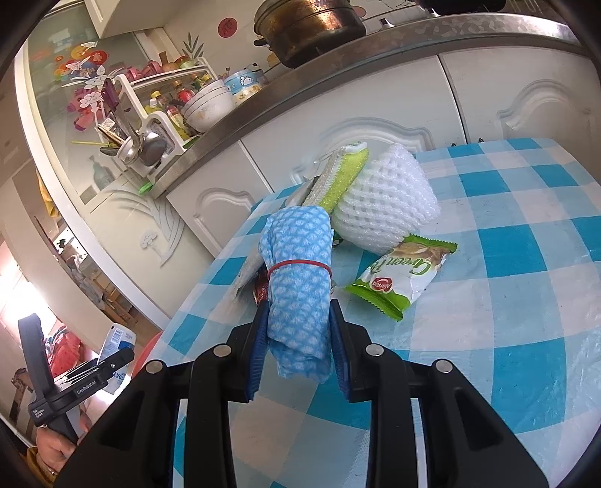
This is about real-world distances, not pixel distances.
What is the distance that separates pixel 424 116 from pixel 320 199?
27.4 cm

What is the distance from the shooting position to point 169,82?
1.744 feet

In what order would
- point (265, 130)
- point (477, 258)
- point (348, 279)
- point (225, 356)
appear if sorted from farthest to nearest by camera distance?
point (265, 130) → point (348, 279) → point (477, 258) → point (225, 356)

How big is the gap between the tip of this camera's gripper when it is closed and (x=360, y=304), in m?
0.07

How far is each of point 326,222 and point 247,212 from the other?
482 mm

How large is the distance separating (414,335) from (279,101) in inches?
15.17

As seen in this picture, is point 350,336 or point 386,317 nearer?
point 350,336

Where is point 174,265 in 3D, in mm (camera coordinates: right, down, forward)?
(-471, 61, 758)

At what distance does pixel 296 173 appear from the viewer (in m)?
0.46

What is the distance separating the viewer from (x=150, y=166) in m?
0.54

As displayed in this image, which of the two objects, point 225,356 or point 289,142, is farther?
point 289,142

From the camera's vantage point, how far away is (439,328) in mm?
127

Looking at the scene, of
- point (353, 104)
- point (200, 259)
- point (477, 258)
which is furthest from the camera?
point (200, 259)

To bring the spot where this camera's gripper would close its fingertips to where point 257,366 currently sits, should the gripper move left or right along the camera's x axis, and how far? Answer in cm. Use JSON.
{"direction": "left", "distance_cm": 1.8}

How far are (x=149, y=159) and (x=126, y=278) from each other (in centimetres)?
37.3

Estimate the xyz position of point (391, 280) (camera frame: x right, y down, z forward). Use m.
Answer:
(0.061, 0.022, 0.149)

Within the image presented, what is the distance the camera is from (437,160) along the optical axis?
0.28 m

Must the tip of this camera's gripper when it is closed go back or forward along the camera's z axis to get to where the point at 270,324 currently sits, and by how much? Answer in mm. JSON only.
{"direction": "back", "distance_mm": 27}

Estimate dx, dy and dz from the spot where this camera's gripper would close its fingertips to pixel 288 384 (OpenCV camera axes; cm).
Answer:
(-1.1, 6.4, 2.0)

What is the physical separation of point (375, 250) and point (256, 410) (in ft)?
0.53

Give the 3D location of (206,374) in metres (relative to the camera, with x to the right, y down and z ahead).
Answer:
(-0.031, 0.041, 0.062)

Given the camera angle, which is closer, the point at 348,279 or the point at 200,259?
the point at 348,279

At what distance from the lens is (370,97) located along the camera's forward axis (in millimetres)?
302

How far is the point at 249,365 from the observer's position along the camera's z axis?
0.235 feet

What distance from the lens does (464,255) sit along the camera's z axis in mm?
156

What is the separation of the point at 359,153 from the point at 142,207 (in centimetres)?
79.1

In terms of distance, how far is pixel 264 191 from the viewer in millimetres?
517
